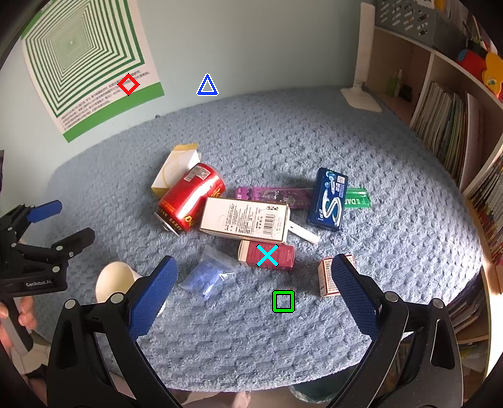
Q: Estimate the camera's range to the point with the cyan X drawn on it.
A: 0.234 m
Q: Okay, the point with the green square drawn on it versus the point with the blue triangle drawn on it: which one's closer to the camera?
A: the point with the green square drawn on it
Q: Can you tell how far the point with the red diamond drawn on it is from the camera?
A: 0.422 m
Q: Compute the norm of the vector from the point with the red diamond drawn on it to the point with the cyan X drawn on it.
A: 0.629 m
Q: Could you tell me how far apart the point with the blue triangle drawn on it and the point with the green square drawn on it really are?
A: 0.595 m
